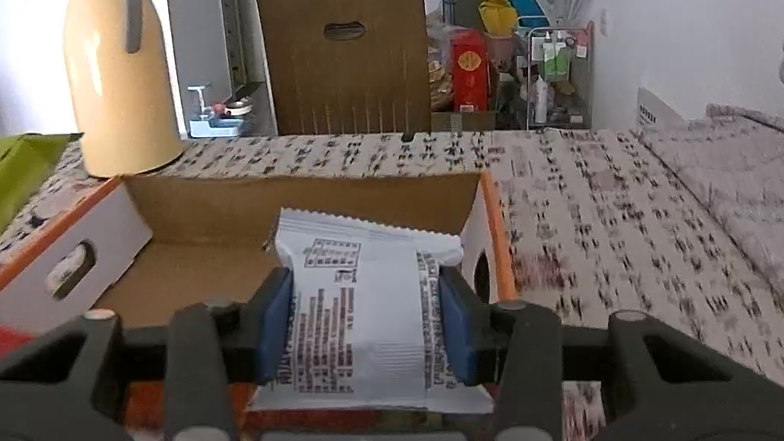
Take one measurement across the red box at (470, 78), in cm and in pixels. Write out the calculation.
Physical size ≈ 29.9 cm
Edge pixels: (469, 29), (471, 110)
Size in pixels = √((471 - 469)² + (110 - 29)²) = 81 px
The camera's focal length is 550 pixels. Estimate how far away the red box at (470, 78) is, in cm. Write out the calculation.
Distance = focal length · physical size / size in pixels = 550 · 29.9 / 81 = 203.0 cm
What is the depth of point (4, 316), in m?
0.294
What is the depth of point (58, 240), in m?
0.367
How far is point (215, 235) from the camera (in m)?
0.473
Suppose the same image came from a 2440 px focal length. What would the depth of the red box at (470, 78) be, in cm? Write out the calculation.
Distance = focal length · physical size / size in pixels = 2440 · 29.9 / 81 = 900.7 cm
